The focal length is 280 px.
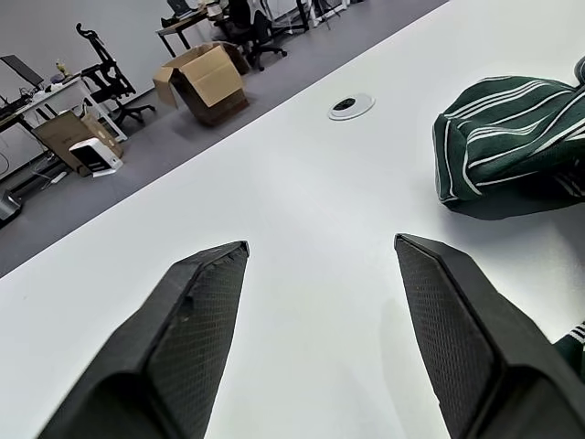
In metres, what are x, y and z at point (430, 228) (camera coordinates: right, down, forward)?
(0.098, -0.005, 0.211)

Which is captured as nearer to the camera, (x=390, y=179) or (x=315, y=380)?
(x=315, y=380)

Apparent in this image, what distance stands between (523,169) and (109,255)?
0.407m

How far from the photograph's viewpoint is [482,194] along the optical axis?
6.77 inches

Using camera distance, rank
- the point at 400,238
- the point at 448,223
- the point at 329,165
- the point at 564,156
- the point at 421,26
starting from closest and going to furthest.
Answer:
the point at 400,238 → the point at 564,156 → the point at 448,223 → the point at 329,165 → the point at 421,26

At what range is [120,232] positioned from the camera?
362mm

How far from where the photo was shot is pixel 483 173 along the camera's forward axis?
16.6 centimetres

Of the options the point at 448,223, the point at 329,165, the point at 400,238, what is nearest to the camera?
the point at 400,238

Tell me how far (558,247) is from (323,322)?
154 mm

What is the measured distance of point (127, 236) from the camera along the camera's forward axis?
350 mm

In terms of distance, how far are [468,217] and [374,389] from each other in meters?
0.139

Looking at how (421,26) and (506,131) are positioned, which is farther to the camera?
(421,26)

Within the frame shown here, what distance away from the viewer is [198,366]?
0.065 metres

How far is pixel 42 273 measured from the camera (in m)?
0.361

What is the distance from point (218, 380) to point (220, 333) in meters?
0.013

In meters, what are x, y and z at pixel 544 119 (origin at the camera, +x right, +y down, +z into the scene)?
(0.149, -0.071, 0.169)

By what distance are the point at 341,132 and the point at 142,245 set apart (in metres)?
0.278

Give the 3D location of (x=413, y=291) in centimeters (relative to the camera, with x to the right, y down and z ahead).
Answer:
(3.5, 1.8, 8.8)

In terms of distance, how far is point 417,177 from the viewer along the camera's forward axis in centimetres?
25.1

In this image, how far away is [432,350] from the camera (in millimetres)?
73

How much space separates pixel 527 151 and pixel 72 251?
19.33 inches

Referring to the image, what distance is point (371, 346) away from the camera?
169mm

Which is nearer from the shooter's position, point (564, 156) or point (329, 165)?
point (564, 156)
